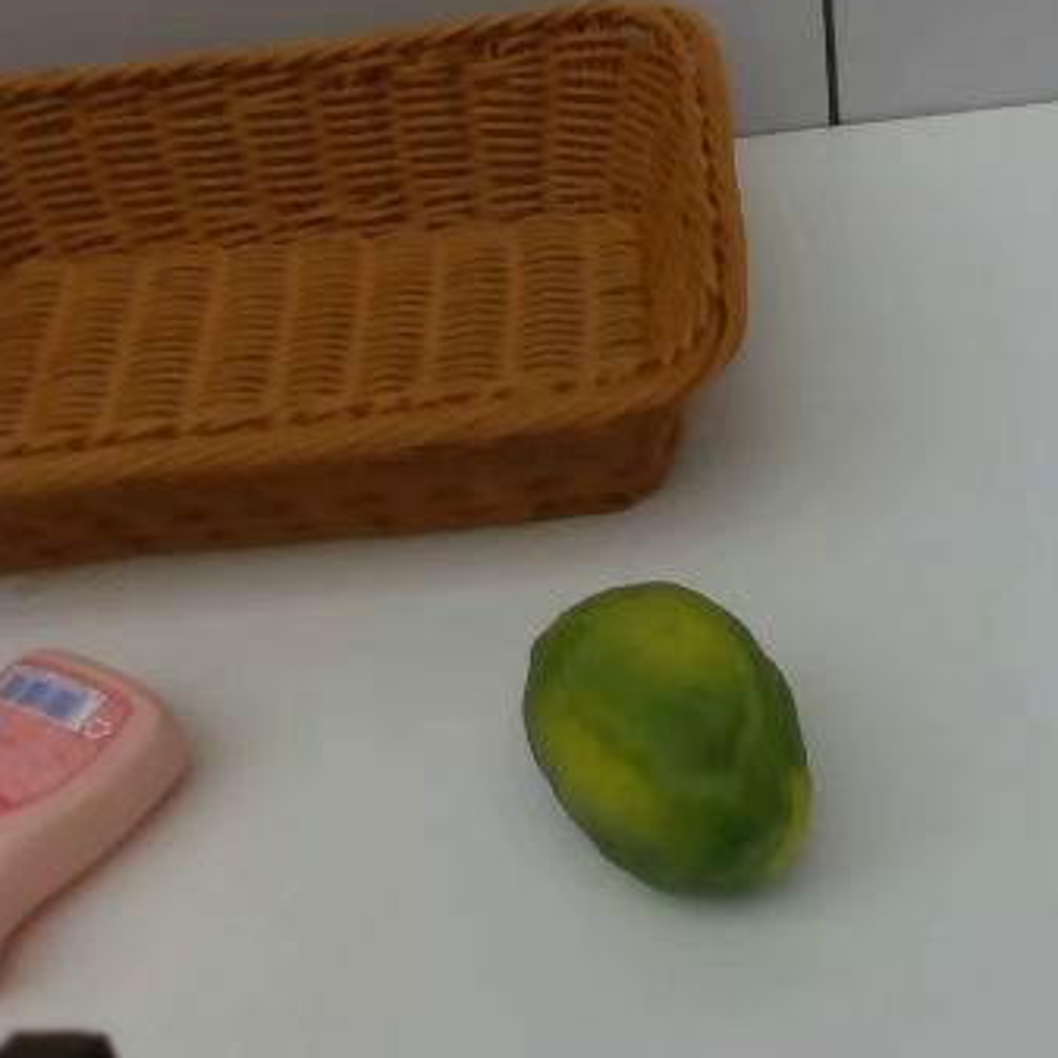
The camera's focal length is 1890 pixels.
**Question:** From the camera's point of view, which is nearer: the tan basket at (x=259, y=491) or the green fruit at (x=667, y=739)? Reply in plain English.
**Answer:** The green fruit is nearer the lens.

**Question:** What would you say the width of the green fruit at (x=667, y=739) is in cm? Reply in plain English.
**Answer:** Probably around 8.1 centimeters.

